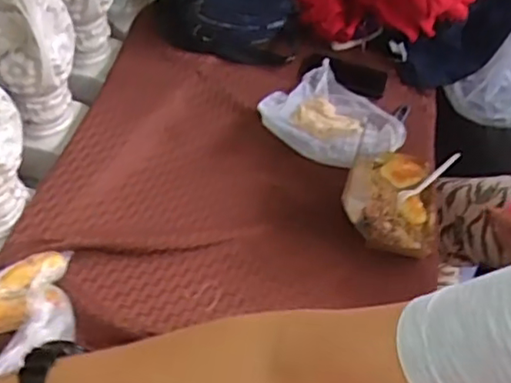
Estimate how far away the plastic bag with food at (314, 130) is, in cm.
107.3
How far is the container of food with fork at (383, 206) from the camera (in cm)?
97.0
